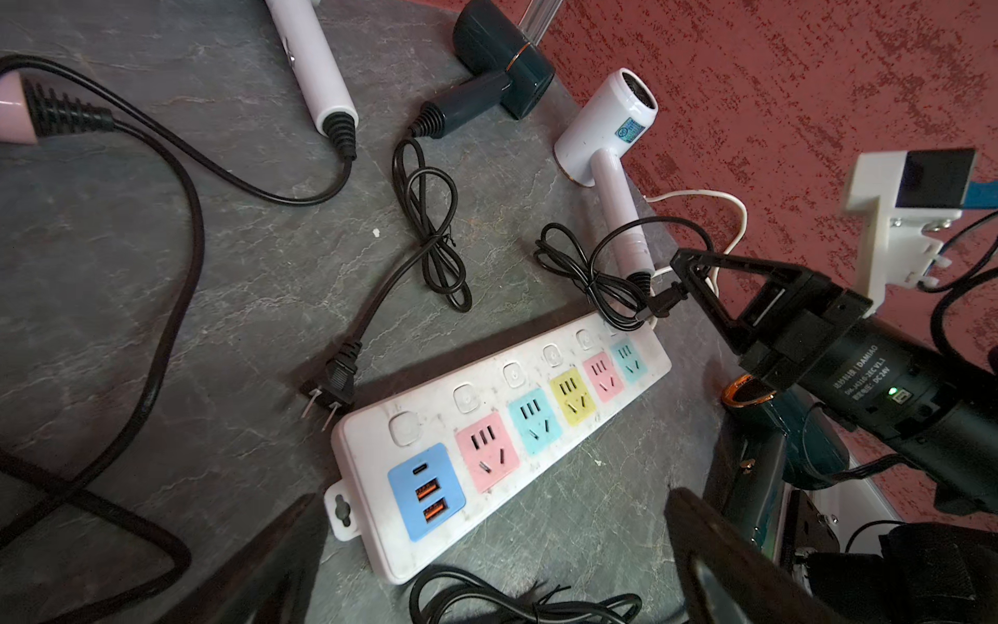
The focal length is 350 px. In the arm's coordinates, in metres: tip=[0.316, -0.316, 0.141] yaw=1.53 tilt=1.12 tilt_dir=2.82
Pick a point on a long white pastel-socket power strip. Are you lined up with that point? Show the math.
Long white pastel-socket power strip: at (438, 453)
Spot straight below the gripper: (391, 527)
Gap right in the picture ≈ 0.021 m
Gap up in the picture ≈ 0.034 m
Picture right, in the arm's axes = (cos(yaw), sin(yaw)) = (cos(1.53), sin(1.53)) = (0.041, 0.999)
Picture up, in the arm's axes = (-sin(yaw), cos(yaw)) = (-0.999, 0.041)
Move = gap right * picture right + gap up * picture up = 0.021 * (0.041, 0.999) + 0.034 * (-0.999, 0.041) = (-0.033, 0.022) m
New position = tip + move = (0.316, -0.316) + (-0.033, 0.022) = (0.283, -0.294) m
Distance to move = sqrt((-0.033)^2 + 0.022^2) = 0.040 m
Lined up (within 0.02 m)? 0.040 >= 0.02, so no
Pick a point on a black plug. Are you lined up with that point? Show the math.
Black plug: at (327, 391)
Spot straight below the gripper: (391, 527)
Gap right in the picture ≈ -0.041 m
Gap up in the picture ≈ 0.058 m
Picture right, in the arm's axes = (cos(yaw), sin(yaw)) = (cos(1.53), sin(1.53)) = (0.041, 0.999)
Picture up, in the arm's axes = (-sin(yaw), cos(yaw)) = (-0.999, 0.041)
Move = gap right * picture right + gap up * picture up = -0.041 * (0.041, 0.999) + 0.058 * (-0.999, 0.041) = (-0.060, -0.039) m
New position = tip + move = (0.316, -0.316) + (-0.060, -0.039) = (0.256, -0.355) m
Distance to move = sqrt((-0.060)^2 + (-0.039)^2) = 0.072 m
Lined up (within 0.02 m)? 0.072 >= 0.02, so no
